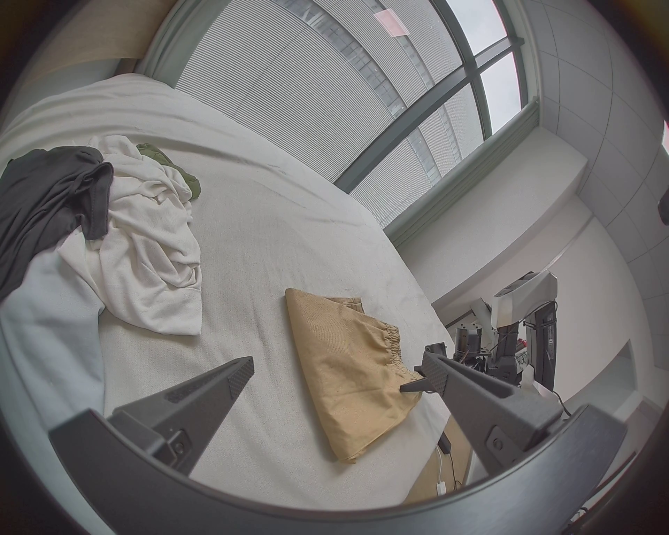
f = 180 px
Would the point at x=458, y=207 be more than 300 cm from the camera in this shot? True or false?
false
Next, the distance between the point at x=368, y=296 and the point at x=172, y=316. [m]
roughly 0.444 m
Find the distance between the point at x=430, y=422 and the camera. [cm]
The depth is 32.9 cm.
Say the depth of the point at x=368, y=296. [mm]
It's 500 mm away.
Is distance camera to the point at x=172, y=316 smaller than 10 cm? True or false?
false
